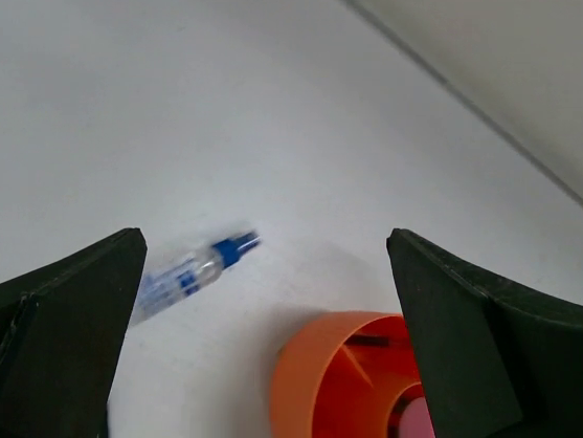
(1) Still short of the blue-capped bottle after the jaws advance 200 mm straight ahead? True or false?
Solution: False
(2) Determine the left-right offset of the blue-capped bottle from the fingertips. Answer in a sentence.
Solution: For the fingers to line up with the blue-capped bottle, the hand should shift 89 mm to the left.
